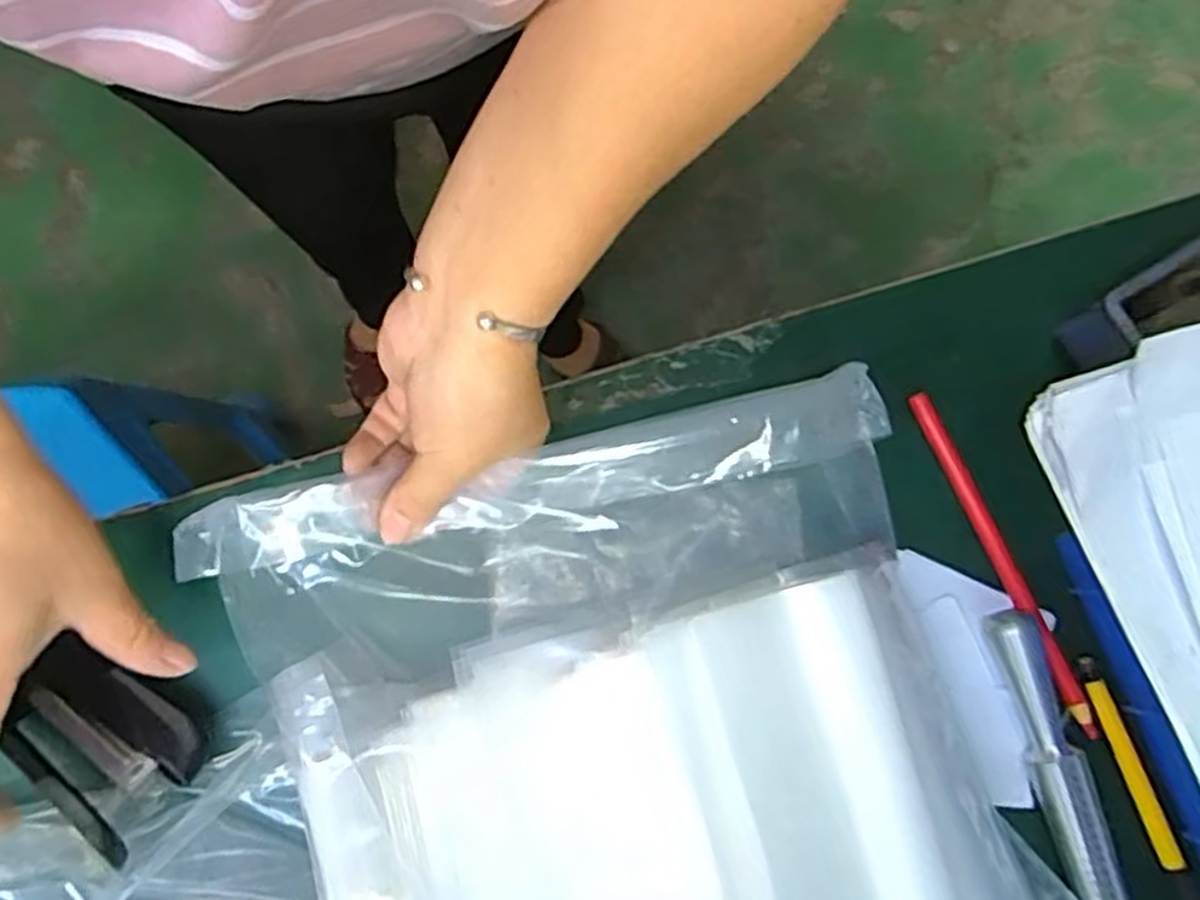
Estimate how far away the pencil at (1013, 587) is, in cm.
38.2
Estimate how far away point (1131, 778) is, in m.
0.362
